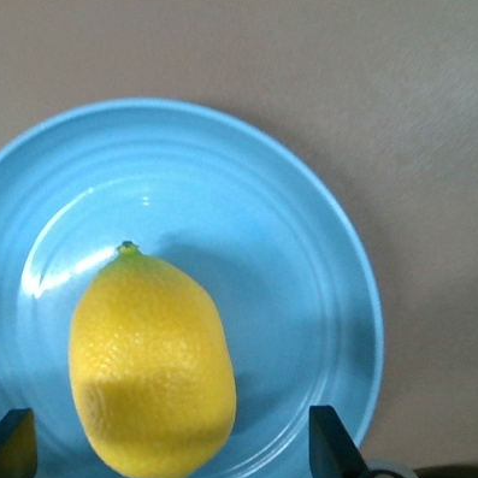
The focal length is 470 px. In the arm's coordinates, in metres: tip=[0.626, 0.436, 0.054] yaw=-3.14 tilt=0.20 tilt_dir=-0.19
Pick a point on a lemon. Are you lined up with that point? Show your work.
Lemon: pixel (153, 367)
Spot straight below the gripper: (173, 413)
Gap right in the image ≈ -0.003 m
Gap up in the image ≈ 0.020 m
Image right, in the arm's axes = (cos(yaw), sin(yaw)) = (cos(-3.14), sin(-3.14)) = (-1.000, -0.002)
Image up, in the arm's axes = (-sin(yaw), cos(yaw)) = (0.002, -1.000)
Move = gap right × image right + gap up × image up = -0.003 × (-1.000, -0.002) + 0.020 × (0.002, -1.000) = (0.003, -0.020) m
Goal = tip + move = (0.626, 0.436) + (0.003, -0.020) = (0.629, 0.416) m
Distance to move = √(0.003² + (-0.020)²) = 0.02022 m
Lined up (within 0.02 m)? 0.02022 ≥ 0.02, so no
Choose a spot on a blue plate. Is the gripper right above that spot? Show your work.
Blue plate: pixel (297, 254)
Spot straight below the gripper: (173, 413)
Gap right in the image ≈ 0.043 m
Gap up in the image ≈ 0.052 m
Image right, in the arm's axes = (cos(yaw), sin(yaw)) = (cos(-3.14), sin(-3.14)) = (-1.000, -0.002)
Image up, in the arm's axes = (-sin(yaw), cos(yaw)) = (0.002, -1.000)
Move = gap right × image right + gap up × image up = 0.043 × (-1.000, -0.002) + 0.052 × (0.002, -1.000) = (-0.043, -0.052) m
Goal = tip + move = (0.626, 0.436) + (-0.043, -0.052) = (0.583, 0.384) m
Distance to move = √((-0.043)² + (-0.052)²) = 0.067 m
Lined up (within 0.02 m)? 0.067 ≥ 0.02, so no
